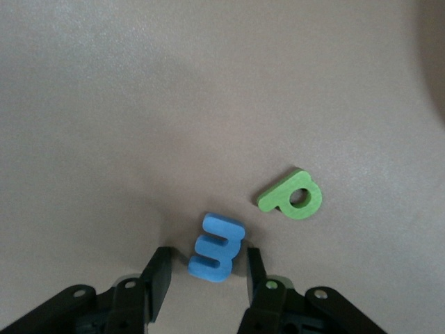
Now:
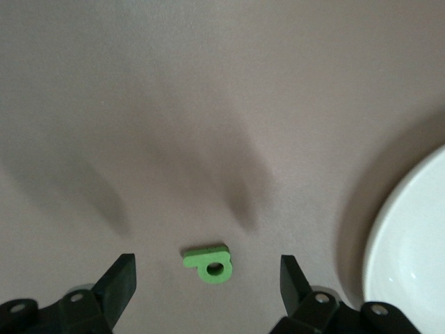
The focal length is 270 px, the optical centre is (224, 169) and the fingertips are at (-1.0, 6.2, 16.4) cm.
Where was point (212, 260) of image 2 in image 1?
[292, 189]
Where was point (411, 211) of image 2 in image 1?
out of view
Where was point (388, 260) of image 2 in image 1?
out of view
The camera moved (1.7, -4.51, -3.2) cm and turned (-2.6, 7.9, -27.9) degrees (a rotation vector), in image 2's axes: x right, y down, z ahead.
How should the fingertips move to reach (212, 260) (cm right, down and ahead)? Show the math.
In image 1: (292, 189)
Lens distortion: small
With the camera's turn undone = (292, 189) rotated by (2.6, -7.9, 27.9) degrees = (241, 197)
Parallax in y = 197 − 260 = -63 px
Pixels from centre = 197 − 169 = 28 px
Depth = (focal length × move down − pixels from centre × move ahead) ÷ parallax = (270 × (-4.51) − 28 × (-3.2)) ÷ (-63) = (-1217.7 − (-89.6)) ÷ (-63) = -1128.1 ÷ (-63) = 17.9 cm
Right of the camera = (x − centre x) × depth ÷ focal length = (212 − 224) × 17.9 ÷ 270 = -0.8 cm
Down from the camera = (y − centre y) × depth ÷ focal length = (260 − 169) × 17.9 ÷ 270 = 6.0 cm
From the fingertips = (right, down, depth) − fingertips = (-0.8, 6.0, 17.9) − (-1.0, 6.2, 16.4) = (0.2, -0.2, 1.5) cm
Between the fingers? maybe
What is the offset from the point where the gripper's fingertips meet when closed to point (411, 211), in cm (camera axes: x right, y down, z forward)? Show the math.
In image 1: out of view, so can't triangulate
Depth ≈ 17.6 cm
Right of the camera = (x − centre x) × depth ÷ focal length = (411 − 224) × 17.6 ÷ 270 = 12.2 cm
Down from the camera = (y − centre y) × depth ÷ focal length = (211 − 169) × 17.6 ÷ 270 = 2.7 cm
From the fingertips = (right, down, depth) − fingertips = (12.2, 2.7, 17.6) − (-1.0, 6.2, 16.4) = (13.2, -3.5, 1.2) cm
Between the fingers? no
